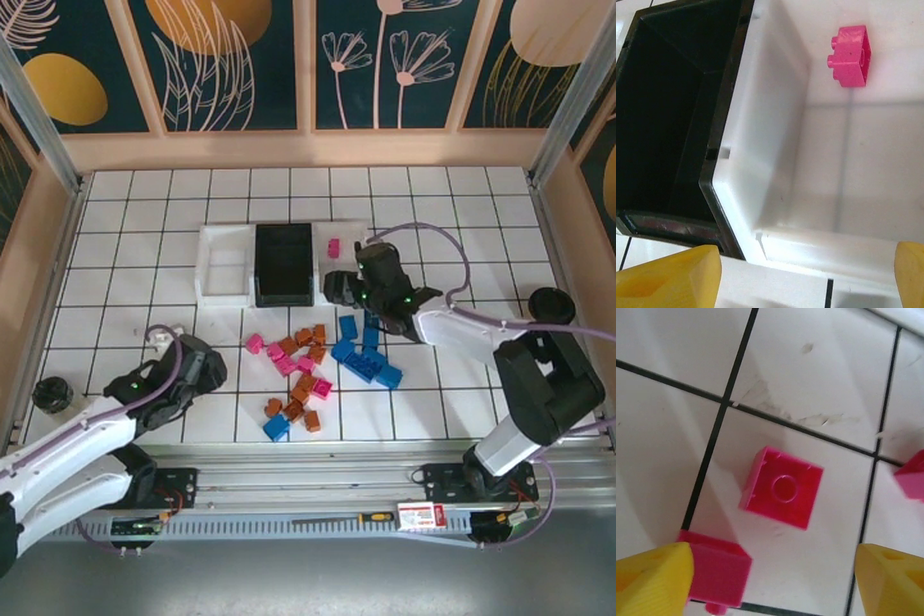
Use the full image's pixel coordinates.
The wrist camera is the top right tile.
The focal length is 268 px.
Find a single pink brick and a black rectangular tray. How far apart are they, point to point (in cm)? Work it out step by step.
Single pink brick: at (851, 56), depth ≈ 18.1 cm
Black rectangular tray: at (665, 116), depth ≈ 23.6 cm
Offset across the image ≈ 15.8 cm
Depth offset = 23.6 - 18.1 = 5.5 cm
Straight-line distance = √(offset across the image² + depth offset²) = √(15.8² + 5.5²) = 16.7 cm
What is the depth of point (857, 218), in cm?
17.9
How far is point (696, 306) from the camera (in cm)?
7.5
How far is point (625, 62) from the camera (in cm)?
20.4
